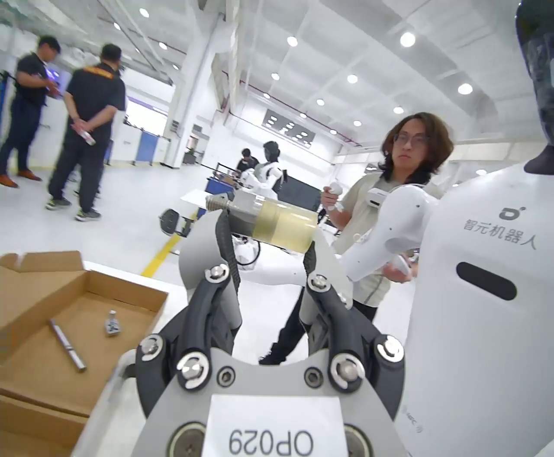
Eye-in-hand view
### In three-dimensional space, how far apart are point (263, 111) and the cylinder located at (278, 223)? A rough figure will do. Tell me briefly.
Somewhere around 760 centimeters.

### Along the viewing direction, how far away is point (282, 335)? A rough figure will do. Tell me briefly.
Depth: 124 centimeters.

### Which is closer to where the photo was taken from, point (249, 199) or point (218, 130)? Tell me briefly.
Point (249, 199) is nearer.

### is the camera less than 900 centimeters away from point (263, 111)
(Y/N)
Y

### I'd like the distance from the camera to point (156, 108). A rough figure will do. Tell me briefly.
530 centimeters.

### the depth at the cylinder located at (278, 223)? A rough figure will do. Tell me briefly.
Approximately 12 centimeters.

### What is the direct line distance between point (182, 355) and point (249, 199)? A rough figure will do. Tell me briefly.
It comes to 9 centimeters.

